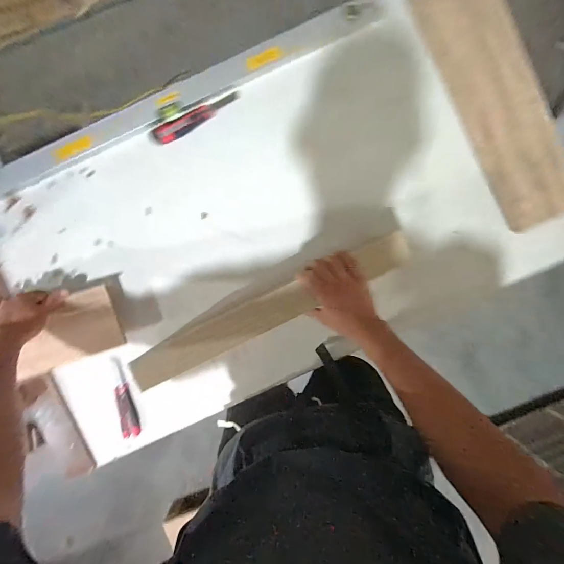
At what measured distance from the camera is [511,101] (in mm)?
617

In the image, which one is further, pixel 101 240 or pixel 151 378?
pixel 101 240

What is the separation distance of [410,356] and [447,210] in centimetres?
41.0

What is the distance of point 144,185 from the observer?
678 millimetres

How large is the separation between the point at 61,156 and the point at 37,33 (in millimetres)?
1629

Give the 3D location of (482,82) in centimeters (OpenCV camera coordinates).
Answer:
(41.4, -41.3, 62.5)

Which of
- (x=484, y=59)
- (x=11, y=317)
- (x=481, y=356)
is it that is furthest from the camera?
(x=481, y=356)

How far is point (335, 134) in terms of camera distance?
2.478ft

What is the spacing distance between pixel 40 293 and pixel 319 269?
546 mm

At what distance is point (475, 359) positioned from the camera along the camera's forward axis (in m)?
1.678

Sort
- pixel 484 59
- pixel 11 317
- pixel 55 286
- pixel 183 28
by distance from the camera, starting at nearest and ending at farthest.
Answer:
pixel 11 317, pixel 484 59, pixel 55 286, pixel 183 28

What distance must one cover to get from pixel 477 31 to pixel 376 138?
254 mm

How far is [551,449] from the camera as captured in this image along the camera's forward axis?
1.401 meters

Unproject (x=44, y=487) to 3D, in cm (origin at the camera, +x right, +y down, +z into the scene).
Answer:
(-116.8, 101.0, 148.0)

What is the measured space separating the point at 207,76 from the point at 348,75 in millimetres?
320

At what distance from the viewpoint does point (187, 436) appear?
1814mm

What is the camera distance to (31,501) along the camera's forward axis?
1423mm

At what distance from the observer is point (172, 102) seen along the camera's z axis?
25.54 inches

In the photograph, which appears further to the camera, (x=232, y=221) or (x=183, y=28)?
(x=183, y=28)

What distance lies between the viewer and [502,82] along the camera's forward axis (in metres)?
0.611

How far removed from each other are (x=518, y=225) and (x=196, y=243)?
722 millimetres

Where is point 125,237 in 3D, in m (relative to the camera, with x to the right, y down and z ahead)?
(-0.357, -0.102, 0.690)

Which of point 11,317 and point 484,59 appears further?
point 484,59
